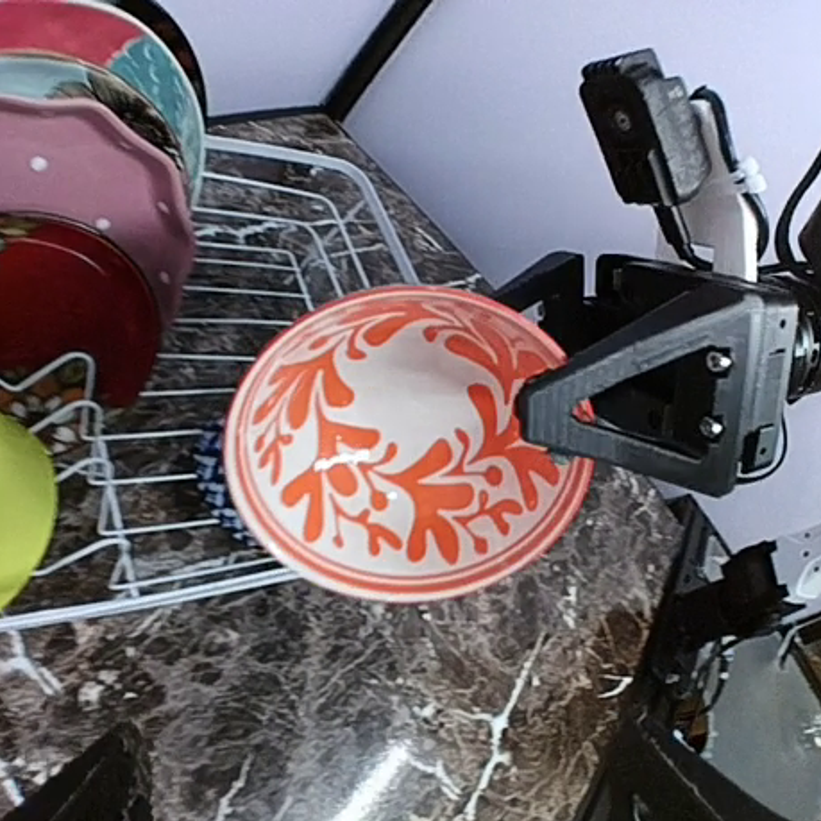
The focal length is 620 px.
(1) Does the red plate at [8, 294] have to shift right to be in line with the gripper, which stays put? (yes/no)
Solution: yes
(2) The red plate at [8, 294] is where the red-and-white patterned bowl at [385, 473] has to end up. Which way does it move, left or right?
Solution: left
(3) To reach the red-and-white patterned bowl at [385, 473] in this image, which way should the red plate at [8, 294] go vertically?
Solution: down
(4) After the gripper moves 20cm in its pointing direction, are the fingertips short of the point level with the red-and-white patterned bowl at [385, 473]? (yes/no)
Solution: no
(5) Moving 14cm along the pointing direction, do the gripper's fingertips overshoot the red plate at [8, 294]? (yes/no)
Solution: no
